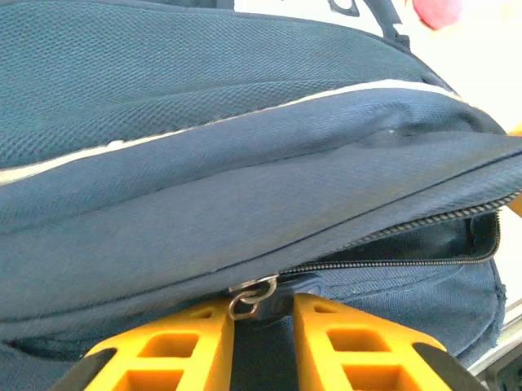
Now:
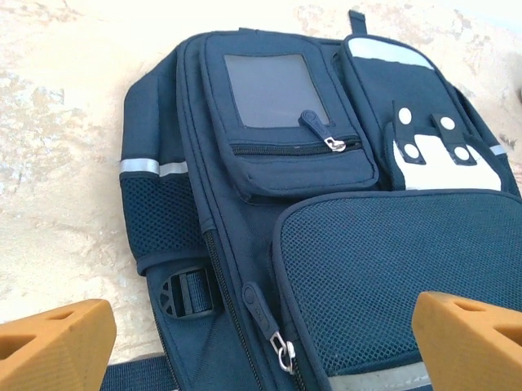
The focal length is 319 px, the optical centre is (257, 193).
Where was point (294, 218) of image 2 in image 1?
out of view
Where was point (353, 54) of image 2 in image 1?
out of view
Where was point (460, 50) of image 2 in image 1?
out of view
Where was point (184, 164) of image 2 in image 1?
out of view
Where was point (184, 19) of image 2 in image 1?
out of view
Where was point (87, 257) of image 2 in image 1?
out of view
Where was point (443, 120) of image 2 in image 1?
out of view
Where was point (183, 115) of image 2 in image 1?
out of view
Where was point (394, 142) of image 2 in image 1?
out of view
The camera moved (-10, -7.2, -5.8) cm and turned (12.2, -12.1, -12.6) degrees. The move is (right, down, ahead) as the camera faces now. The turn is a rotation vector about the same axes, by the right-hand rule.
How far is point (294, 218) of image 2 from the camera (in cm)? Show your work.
Match in image 1: out of view, so can't triangulate
Depth: about 18.1 cm
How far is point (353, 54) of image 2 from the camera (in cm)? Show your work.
Match in image 1: out of view, so can't triangulate
Depth: about 29.8 cm
